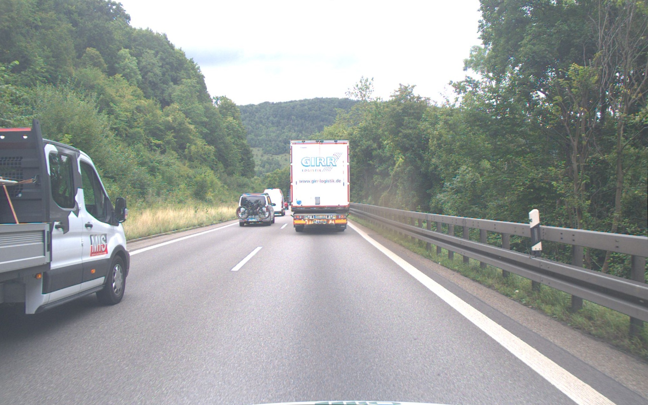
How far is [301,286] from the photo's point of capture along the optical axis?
9.58 meters

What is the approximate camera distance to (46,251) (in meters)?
5.81

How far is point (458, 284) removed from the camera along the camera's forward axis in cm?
1006

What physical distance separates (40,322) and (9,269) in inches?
69.9

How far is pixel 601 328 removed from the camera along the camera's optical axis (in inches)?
249

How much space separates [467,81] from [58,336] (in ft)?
136

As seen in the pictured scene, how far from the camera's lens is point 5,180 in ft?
16.9

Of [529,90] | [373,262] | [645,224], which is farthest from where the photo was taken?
[529,90]

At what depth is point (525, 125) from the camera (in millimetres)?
22587

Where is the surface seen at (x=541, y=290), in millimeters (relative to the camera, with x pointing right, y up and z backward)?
(3288, -1340, -8427)

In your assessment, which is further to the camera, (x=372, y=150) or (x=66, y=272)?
(x=372, y=150)

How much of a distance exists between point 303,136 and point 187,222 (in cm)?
1015

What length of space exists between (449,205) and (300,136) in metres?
13.2

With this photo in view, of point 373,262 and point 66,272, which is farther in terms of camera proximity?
point 373,262

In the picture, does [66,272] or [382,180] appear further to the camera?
[382,180]

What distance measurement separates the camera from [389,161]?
59700 millimetres

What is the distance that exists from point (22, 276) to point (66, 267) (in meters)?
1.02

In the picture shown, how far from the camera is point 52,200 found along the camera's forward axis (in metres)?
5.78

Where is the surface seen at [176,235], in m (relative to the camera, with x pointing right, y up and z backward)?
(-6.71, -1.53, -23.92)

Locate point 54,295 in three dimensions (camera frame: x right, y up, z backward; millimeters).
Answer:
(-3043, -1016, -6044)

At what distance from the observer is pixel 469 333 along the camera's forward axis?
6.31 metres

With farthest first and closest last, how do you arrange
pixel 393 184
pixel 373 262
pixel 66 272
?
1. pixel 393 184
2. pixel 373 262
3. pixel 66 272

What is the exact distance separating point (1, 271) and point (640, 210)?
17568 millimetres
